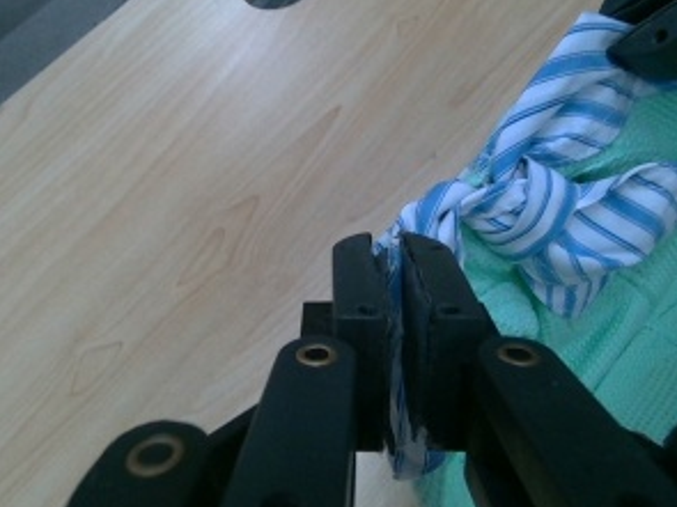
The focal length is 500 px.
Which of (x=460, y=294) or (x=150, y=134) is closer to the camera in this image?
(x=460, y=294)

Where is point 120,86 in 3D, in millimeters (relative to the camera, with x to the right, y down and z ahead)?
(-137, -105, 310)

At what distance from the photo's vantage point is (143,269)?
0.25 meters

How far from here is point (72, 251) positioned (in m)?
0.26

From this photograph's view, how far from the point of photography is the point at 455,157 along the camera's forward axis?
262 mm

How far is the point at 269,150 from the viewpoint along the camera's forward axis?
0.28 meters

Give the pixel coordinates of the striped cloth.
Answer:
(563, 203)

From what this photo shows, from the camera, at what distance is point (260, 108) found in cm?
29.0

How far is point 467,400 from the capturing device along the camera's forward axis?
78mm

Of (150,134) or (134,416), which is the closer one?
(134,416)

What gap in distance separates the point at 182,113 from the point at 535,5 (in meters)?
0.22

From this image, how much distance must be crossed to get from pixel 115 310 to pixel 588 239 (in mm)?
212

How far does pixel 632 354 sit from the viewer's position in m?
0.20

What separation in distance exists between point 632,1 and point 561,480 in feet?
0.43

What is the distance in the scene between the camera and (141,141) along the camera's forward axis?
28.9 centimetres

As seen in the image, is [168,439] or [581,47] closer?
[168,439]

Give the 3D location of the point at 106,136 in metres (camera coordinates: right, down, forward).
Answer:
(-0.138, -0.070, 0.294)

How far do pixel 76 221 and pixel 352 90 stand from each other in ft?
0.56
